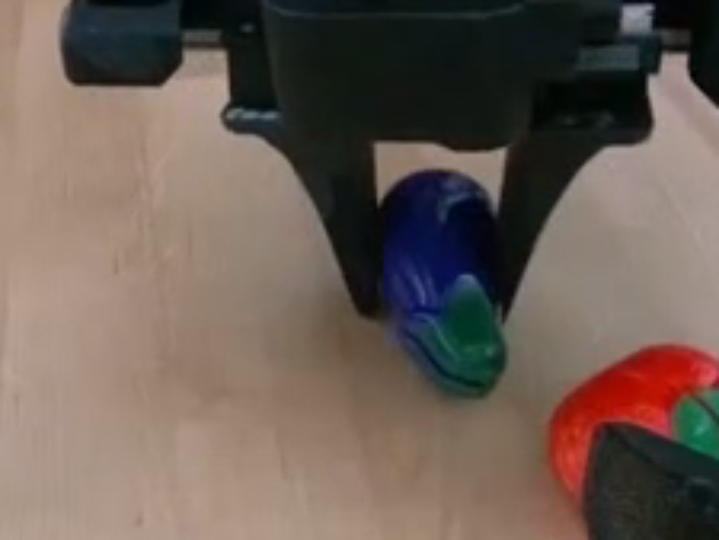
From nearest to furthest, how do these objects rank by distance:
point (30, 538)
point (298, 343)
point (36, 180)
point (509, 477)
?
point (30, 538) → point (509, 477) → point (298, 343) → point (36, 180)

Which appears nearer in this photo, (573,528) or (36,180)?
(573,528)

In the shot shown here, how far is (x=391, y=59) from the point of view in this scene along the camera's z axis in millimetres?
198

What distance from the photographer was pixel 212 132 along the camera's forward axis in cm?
37.2

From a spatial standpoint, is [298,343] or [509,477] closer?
[509,477]

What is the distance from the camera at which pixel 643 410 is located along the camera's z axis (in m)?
0.23

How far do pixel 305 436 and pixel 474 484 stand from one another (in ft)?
0.14

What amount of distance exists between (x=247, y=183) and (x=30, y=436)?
0.402 feet

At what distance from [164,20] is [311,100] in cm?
7.3

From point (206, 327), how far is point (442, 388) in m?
0.07

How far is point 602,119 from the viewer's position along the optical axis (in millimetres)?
257

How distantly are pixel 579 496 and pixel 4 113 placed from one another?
25.1cm

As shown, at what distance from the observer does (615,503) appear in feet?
0.34

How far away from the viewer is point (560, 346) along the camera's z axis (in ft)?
0.98

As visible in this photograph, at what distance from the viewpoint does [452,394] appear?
27.9cm

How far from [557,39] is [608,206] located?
0.15m

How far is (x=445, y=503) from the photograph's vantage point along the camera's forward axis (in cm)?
25.7

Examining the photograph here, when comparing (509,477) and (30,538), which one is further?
(509,477)

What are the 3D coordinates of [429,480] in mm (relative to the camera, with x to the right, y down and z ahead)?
(16, 52, 262)

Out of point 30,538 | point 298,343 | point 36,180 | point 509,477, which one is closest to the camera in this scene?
point 30,538

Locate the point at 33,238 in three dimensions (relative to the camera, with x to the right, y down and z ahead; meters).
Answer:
(-0.106, -0.011, 0.326)

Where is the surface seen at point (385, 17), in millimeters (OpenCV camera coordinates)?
(4, -46, 194)

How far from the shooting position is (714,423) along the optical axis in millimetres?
230
